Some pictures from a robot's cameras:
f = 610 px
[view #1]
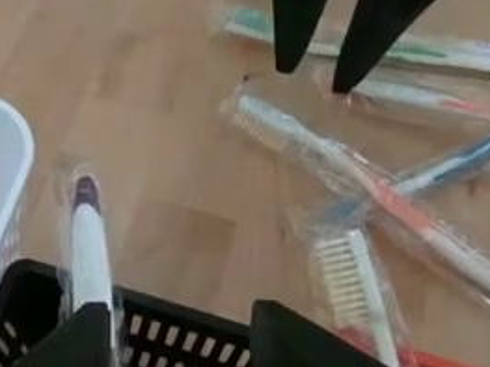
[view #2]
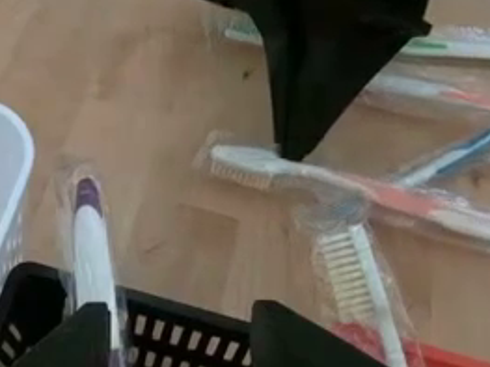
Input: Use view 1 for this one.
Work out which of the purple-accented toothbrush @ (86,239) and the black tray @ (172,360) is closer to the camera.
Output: the purple-accented toothbrush
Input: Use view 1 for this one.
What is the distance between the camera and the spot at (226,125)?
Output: 32.5 cm
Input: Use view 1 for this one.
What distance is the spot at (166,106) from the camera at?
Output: 32.3 cm
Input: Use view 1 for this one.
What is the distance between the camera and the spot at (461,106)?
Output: 36.5 cm
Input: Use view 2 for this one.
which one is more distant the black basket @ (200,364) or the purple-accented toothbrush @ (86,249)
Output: the black basket
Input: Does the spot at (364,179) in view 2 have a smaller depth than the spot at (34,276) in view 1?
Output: no
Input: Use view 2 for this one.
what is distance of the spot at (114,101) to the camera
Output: 31.8 cm
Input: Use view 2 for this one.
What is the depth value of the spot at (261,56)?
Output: 35.5 cm
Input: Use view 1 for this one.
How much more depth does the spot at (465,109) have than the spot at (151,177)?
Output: 6.8 cm
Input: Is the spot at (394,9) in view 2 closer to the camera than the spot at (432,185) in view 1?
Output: yes
